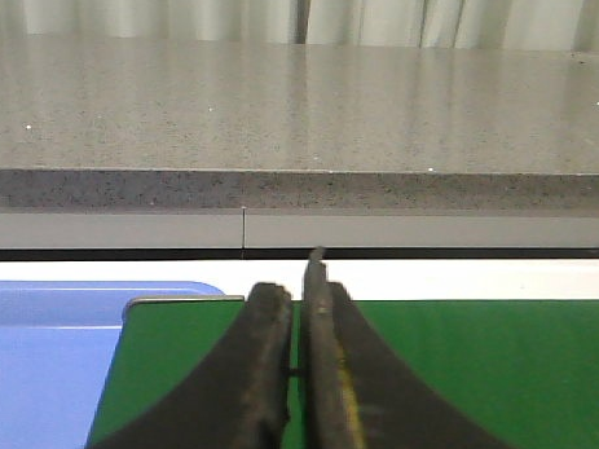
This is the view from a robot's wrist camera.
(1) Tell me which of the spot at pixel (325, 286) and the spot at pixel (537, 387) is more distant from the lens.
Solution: the spot at pixel (537, 387)
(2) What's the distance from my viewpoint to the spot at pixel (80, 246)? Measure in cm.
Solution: roughly 61.0cm
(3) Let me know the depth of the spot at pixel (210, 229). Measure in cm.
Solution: roughly 61.1cm
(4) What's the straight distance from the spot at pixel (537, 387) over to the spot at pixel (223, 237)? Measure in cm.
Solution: roughly 33.1cm
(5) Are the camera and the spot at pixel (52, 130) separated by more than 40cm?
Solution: yes
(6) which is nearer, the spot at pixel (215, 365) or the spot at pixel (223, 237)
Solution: the spot at pixel (215, 365)
